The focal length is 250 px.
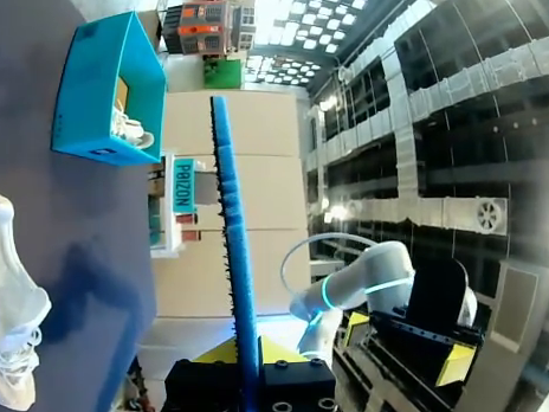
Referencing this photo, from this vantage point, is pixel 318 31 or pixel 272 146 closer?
pixel 272 146

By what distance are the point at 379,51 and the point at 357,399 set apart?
29.040 ft

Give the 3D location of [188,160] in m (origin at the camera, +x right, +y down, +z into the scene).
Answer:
(-0.631, -0.353, 1.777)

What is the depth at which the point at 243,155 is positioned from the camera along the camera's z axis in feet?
8.197

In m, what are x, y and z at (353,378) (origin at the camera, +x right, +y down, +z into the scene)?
(2.193, 4.375, 5.175)

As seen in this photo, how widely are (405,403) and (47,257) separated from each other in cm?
632.7

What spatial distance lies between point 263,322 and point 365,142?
5379mm

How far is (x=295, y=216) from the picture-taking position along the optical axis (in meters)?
2.473

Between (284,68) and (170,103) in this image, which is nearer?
(170,103)

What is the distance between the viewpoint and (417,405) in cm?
340.1

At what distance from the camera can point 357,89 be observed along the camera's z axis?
6299 mm

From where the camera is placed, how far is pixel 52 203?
335 mm

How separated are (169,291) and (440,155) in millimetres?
5125

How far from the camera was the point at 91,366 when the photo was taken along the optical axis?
1.221ft

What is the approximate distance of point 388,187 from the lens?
18.189ft

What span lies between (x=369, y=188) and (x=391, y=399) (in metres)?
5.244

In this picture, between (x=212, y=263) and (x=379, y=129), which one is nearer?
(x=212, y=263)

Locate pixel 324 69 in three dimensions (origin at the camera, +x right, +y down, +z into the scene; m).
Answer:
(1.672, -4.426, 7.096)

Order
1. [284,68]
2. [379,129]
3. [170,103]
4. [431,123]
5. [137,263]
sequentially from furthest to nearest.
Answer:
[284,68] → [379,129] → [431,123] → [170,103] → [137,263]

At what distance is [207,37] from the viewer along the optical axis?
3157 millimetres

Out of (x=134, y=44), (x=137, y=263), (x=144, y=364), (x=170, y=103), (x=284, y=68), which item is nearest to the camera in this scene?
(x=134, y=44)

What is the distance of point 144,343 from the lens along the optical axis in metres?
1.963

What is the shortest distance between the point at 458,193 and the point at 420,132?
1581mm
